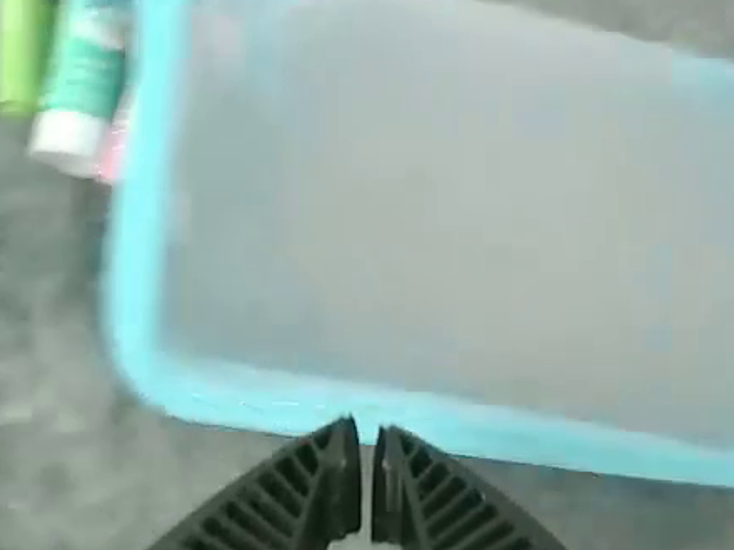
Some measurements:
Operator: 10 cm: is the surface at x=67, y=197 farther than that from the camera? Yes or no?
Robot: Yes
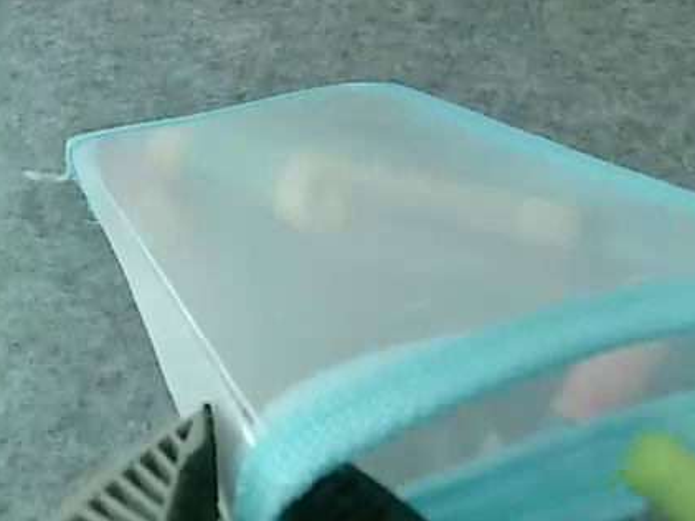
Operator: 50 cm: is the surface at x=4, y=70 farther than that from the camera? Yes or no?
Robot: No
